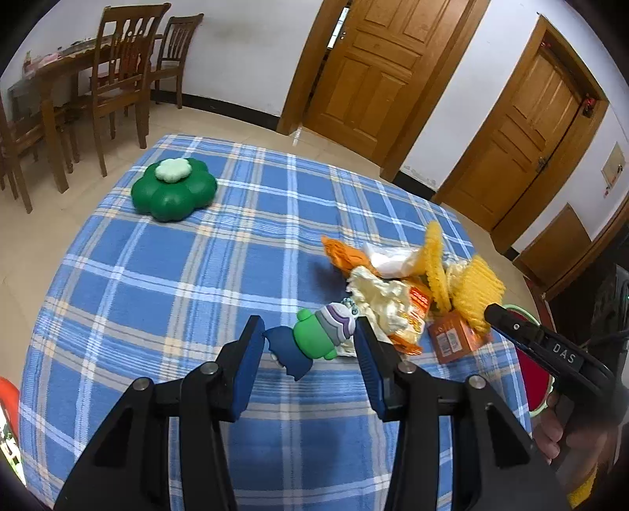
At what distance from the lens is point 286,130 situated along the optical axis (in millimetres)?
1706

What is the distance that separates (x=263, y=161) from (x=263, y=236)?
0.149m

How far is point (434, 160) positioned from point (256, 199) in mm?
1721

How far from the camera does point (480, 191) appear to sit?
5.708ft

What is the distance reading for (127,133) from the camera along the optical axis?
120.8 centimetres

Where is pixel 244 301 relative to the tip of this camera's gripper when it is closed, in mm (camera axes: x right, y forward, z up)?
(-53, 56, 2)

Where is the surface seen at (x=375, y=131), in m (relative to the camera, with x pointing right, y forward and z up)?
(0.523, 1.726, 1.045)

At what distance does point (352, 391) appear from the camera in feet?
0.542

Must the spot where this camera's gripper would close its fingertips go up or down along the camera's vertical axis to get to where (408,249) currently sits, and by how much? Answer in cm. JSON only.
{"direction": "up", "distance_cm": 4.6}

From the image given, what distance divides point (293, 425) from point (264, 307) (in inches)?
3.73

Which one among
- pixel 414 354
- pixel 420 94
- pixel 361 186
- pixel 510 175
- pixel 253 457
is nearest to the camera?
pixel 253 457

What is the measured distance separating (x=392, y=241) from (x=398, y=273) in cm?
7.4

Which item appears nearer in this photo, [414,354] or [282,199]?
[414,354]

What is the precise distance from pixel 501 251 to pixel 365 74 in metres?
1.995

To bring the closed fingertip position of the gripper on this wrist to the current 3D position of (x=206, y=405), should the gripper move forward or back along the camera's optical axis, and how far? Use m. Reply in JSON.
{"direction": "back", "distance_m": 0.076}

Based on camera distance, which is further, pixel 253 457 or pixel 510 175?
pixel 510 175

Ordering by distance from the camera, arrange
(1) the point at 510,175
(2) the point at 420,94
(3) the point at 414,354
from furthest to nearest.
(1) the point at 510,175 → (2) the point at 420,94 → (3) the point at 414,354

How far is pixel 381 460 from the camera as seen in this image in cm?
13.1

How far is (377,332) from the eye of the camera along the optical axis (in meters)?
0.159

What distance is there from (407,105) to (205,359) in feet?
6.469

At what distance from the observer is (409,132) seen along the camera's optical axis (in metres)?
1.443

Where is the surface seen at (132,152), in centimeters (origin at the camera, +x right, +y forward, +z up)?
(-113.0, 110.3, 67.6)

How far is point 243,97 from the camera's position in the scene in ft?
5.137

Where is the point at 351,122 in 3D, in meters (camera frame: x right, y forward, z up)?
(0.331, 1.760, 1.144)

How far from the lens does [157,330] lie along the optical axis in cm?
14.6

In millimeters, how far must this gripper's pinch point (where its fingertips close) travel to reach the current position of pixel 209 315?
87

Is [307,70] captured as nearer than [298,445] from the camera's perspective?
No
